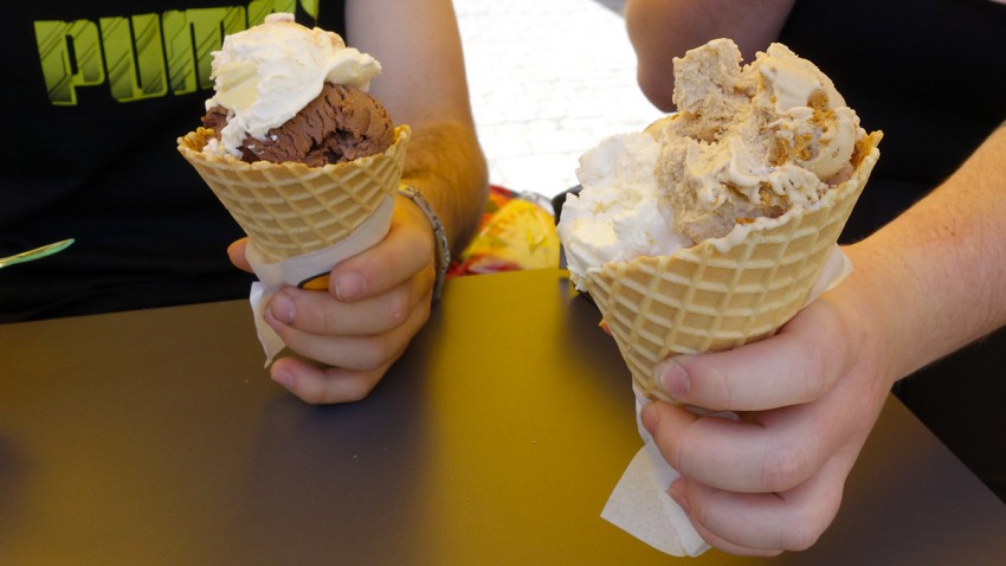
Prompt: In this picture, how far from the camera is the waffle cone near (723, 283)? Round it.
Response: Approximately 36 centimetres.

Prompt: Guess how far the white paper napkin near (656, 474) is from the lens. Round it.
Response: Approximately 41 centimetres.

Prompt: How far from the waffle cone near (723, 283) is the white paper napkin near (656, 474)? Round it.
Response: Approximately 9 centimetres.

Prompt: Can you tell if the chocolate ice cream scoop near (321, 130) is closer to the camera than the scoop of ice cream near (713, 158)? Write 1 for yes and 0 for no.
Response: 0

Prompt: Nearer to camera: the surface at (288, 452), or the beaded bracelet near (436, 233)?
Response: The surface at (288, 452).

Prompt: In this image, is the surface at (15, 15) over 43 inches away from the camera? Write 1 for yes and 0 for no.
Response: 0

